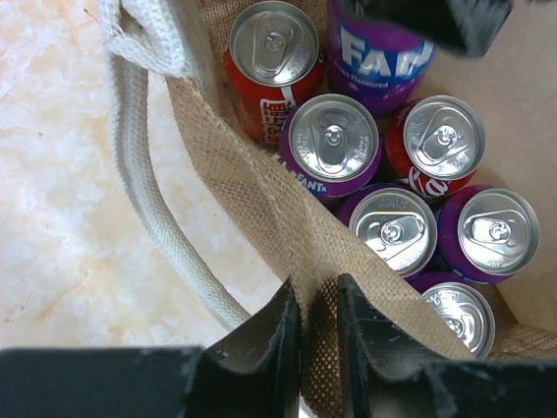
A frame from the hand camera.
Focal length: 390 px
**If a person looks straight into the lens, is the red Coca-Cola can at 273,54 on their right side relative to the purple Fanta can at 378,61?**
Yes.

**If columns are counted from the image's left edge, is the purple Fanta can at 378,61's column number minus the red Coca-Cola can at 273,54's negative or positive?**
Positive.

